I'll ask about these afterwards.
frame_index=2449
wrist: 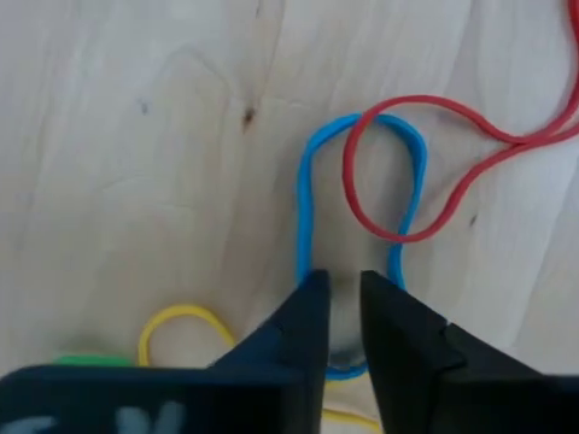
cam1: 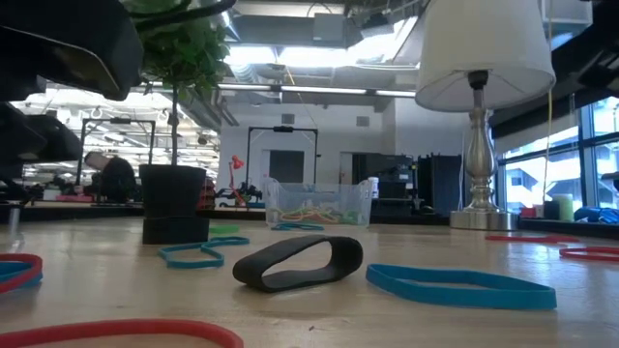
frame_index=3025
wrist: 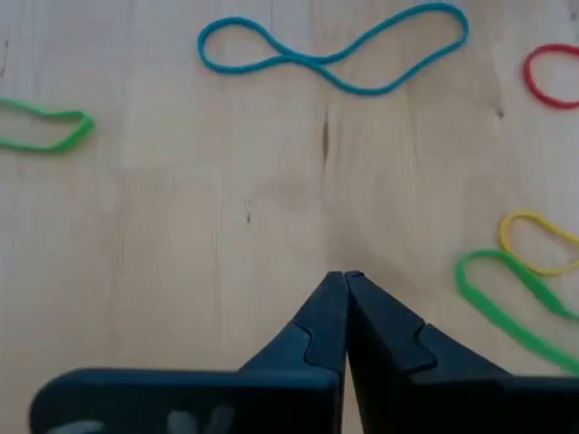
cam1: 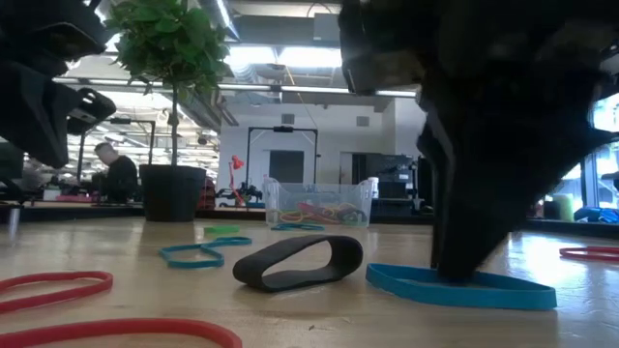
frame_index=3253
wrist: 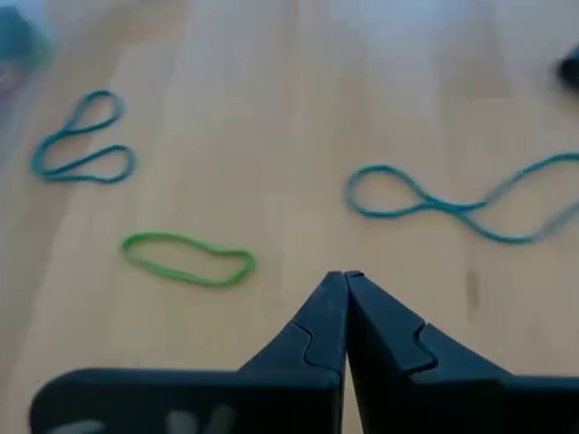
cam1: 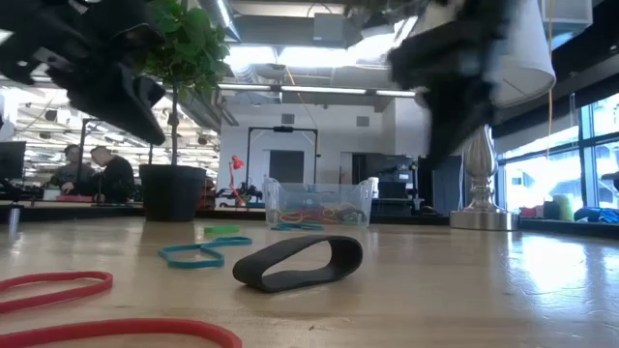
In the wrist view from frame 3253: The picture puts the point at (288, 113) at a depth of 10.2 inches.
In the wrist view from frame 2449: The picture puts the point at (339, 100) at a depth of 3.9 inches.
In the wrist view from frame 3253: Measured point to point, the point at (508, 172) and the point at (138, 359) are 8.8 inches apart.
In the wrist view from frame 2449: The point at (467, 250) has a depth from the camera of 4.3 inches.
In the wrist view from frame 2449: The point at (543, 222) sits 4.4 inches from the camera.
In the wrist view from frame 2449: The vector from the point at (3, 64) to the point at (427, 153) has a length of 4.0 inches.
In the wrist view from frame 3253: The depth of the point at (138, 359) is 7.8 inches.
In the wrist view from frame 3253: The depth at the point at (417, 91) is 10.0 inches.
